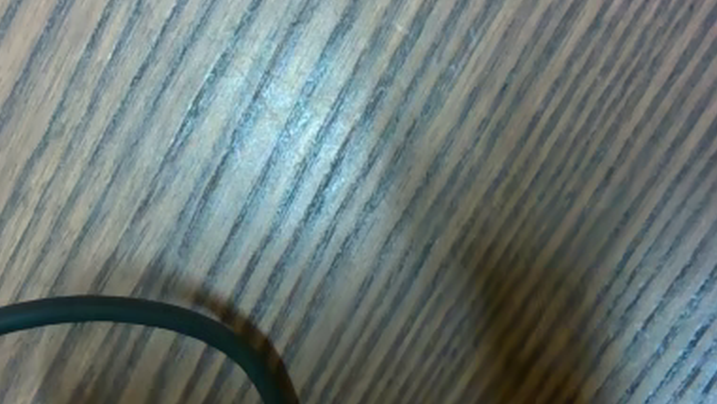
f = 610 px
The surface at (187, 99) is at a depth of 103mm.
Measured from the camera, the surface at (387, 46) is 99mm away.
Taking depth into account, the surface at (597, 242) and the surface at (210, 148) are 63mm apart.
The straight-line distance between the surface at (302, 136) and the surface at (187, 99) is 21mm.
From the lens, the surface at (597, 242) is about 98mm away.
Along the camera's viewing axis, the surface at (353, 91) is 100mm out.
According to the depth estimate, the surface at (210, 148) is 103mm from the camera.
